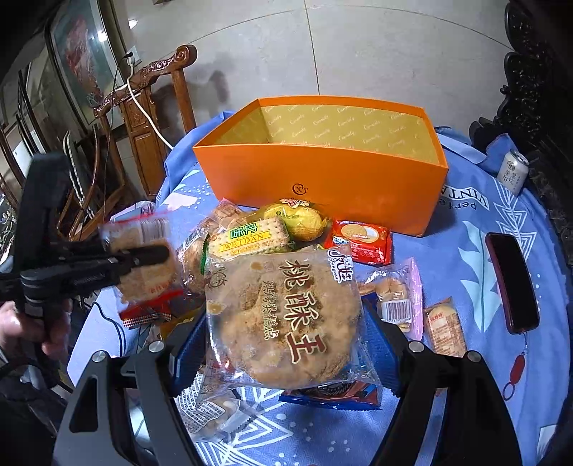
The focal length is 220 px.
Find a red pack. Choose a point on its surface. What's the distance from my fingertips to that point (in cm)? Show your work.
Where the fingertips would meet: at (289, 305), depth ≈ 12.9 cm
Red pack: at (371, 241), depth ≈ 24.3 cm
Forward = object depth − fingertip depth = 24.3 − 12.9 = 11.4 cm
Right of the fingertips ≈ 9.5 cm
Down from the fingertips ≈ -4.0 cm
Total distance = √(forward² + right² + down²) = √(11.4² + 9.5² + (-4.0)²) = 15.4 cm
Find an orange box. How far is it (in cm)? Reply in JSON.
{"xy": [367, 159], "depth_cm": 20.4}
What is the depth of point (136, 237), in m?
0.174
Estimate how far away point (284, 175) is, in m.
0.265
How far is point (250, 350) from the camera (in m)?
0.090
